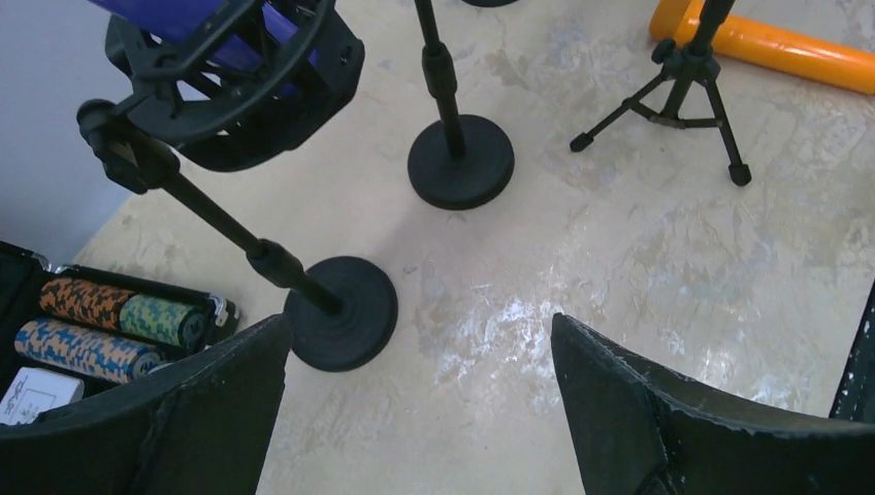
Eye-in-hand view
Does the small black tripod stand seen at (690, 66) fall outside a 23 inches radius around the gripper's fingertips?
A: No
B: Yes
A: No

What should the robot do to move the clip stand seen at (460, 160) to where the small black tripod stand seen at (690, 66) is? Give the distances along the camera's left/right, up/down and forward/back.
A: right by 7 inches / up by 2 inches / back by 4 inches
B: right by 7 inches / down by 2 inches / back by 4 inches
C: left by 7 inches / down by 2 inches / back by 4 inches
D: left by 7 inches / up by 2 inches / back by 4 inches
A: right by 7 inches / up by 2 inches / back by 4 inches

